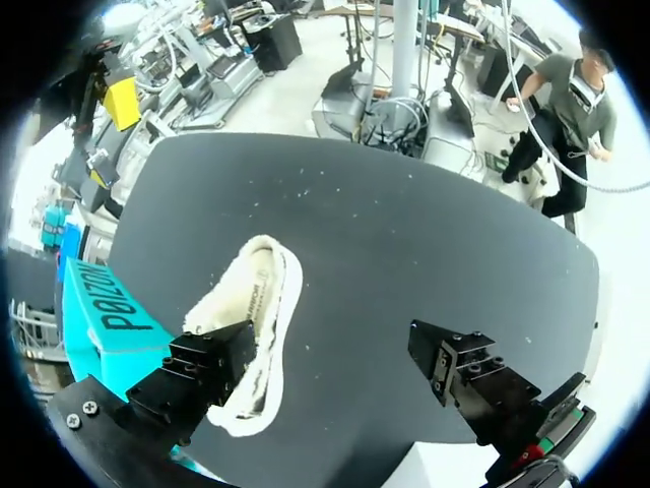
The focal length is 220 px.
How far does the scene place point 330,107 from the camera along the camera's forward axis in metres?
0.86

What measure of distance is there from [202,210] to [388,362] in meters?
0.36

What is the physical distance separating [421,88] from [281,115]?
0.98m

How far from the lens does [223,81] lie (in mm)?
1169

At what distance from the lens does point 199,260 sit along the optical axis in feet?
0.96

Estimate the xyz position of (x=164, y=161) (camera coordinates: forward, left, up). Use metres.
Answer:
(0.384, 0.419, 0.222)

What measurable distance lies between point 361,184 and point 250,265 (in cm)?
17.7

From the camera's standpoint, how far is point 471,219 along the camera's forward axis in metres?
0.25

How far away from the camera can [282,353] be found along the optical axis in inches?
9.63

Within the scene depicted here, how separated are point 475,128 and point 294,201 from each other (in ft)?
5.19

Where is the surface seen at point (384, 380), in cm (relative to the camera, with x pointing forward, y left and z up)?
(22.0, -6.5, -15.8)

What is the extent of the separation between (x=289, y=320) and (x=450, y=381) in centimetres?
21.8

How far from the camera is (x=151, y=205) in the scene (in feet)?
1.15

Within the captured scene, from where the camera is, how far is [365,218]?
0.881 feet

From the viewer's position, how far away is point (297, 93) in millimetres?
1353

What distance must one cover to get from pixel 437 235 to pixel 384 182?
0.327 feet

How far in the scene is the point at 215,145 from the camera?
13.80 inches

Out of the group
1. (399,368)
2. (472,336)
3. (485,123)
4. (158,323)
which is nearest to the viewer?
(472,336)

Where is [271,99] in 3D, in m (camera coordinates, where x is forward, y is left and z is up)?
(1.380, 0.478, 1.217)

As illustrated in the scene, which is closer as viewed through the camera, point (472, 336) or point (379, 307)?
point (472, 336)

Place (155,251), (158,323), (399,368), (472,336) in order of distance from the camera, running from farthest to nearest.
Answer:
(155,251), (158,323), (399,368), (472,336)

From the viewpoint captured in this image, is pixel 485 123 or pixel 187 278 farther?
pixel 485 123

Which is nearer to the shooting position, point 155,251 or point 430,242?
point 430,242
